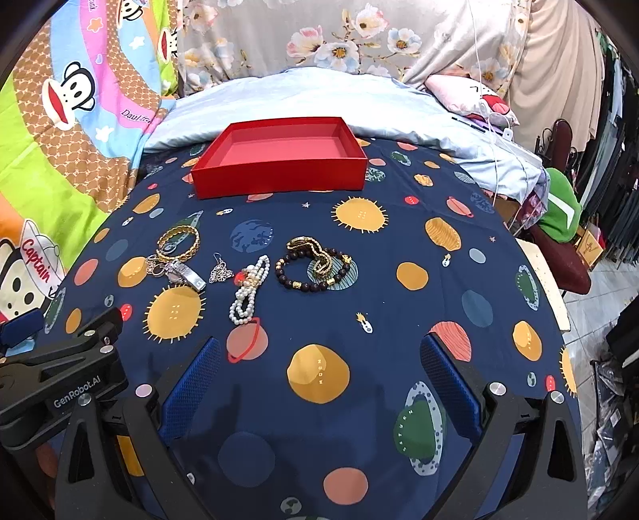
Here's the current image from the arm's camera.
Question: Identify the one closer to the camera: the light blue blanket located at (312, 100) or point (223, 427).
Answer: Point (223, 427).

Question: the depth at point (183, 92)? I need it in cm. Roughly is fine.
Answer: 85 cm.

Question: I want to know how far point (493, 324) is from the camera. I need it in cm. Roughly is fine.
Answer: 20 cm.

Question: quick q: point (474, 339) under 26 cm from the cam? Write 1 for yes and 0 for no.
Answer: 1

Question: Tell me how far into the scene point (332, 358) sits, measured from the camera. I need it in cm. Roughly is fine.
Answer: 18 cm.

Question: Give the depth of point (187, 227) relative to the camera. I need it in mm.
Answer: 273 mm.

